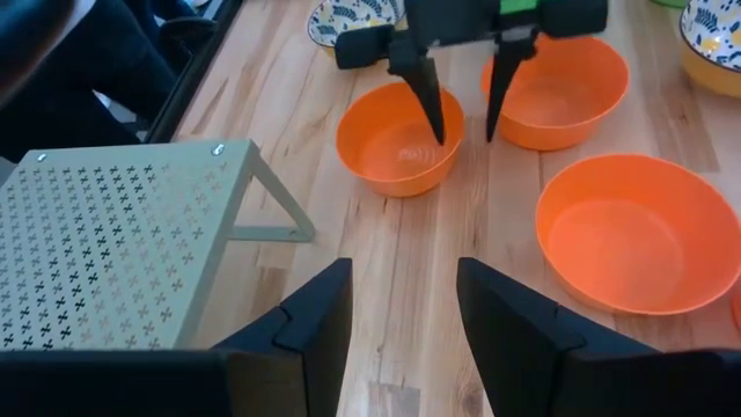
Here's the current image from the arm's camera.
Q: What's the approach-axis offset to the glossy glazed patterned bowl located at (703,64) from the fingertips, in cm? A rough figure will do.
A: 22
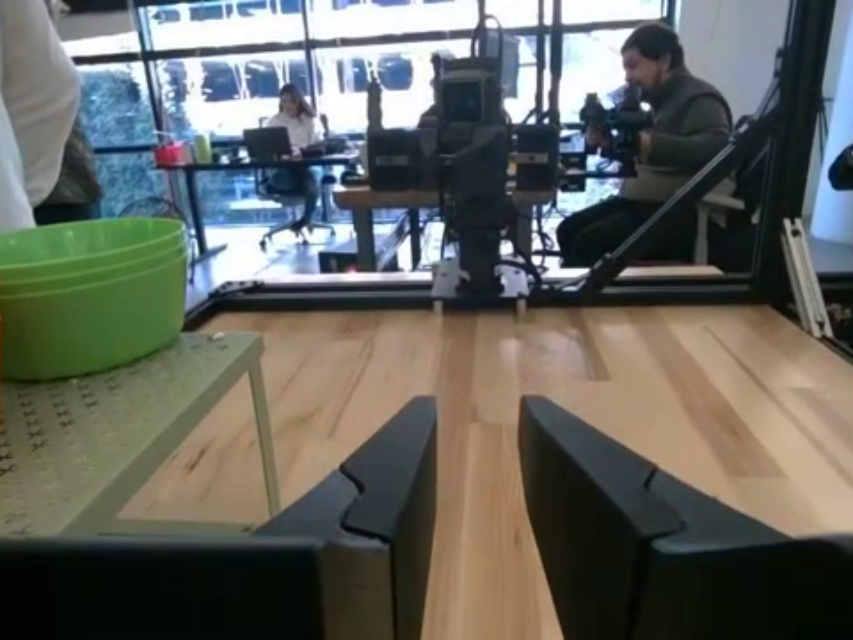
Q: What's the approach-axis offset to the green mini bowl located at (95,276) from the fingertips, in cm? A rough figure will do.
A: 15
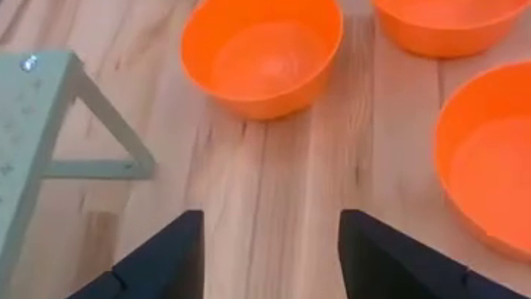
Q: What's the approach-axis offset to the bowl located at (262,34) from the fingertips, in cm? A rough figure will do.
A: 31
